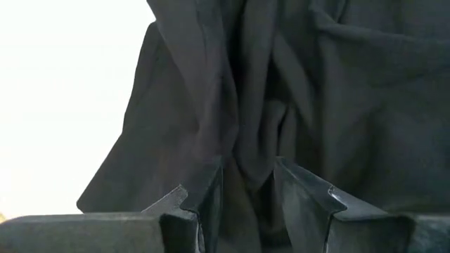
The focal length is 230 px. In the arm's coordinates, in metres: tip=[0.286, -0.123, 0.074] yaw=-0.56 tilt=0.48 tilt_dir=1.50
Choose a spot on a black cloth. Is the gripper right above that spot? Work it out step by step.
Black cloth: at (337, 91)
Spot straight below the gripper: (259, 161)
Offset right in the image ~ 0.053 m
Offset up in the image ~ 0.047 m
Image right, in the arm's axes = (cos(yaw), sin(yaw)) = (cos(-0.56), sin(-0.56)) = (0.847, -0.531)
Image up, in the arm's axes = (-sin(yaw), cos(yaw)) = (0.531, 0.847)
Move = offset right * image right + offset up * image up = 0.053 * (0.847, -0.531) + 0.047 * (0.531, 0.847) = (0.070, 0.012) m
Target = tip + move = (0.286, -0.123) + (0.070, 0.012) = (0.356, -0.111) m
Length of the move = sqrt(0.070**2 + 0.012**2) = 0.071 m
Lined up (within 0.02 m)? 0.071 >= 0.02, so no
